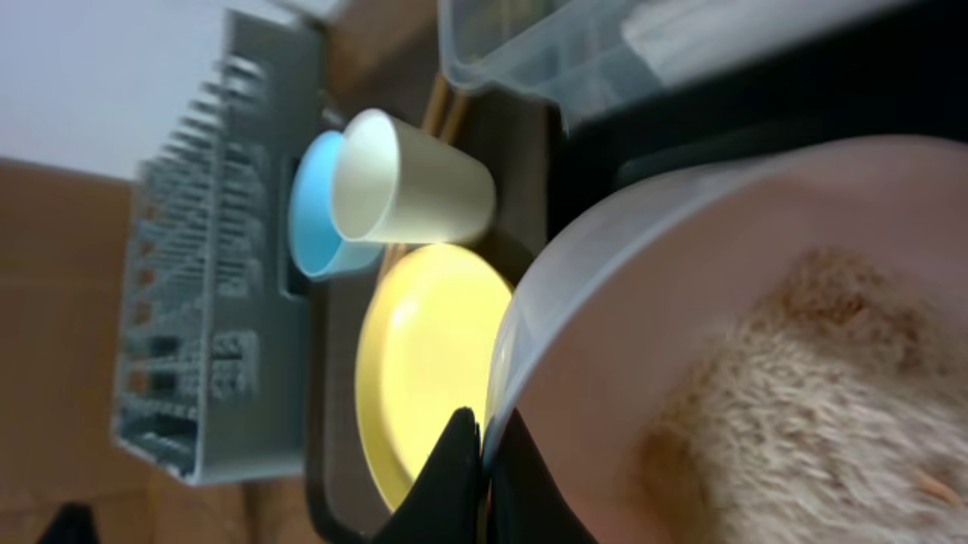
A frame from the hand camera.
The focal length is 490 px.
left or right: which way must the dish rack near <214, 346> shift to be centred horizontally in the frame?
right

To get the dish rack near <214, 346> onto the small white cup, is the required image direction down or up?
up

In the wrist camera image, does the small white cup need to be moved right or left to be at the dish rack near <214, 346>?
left

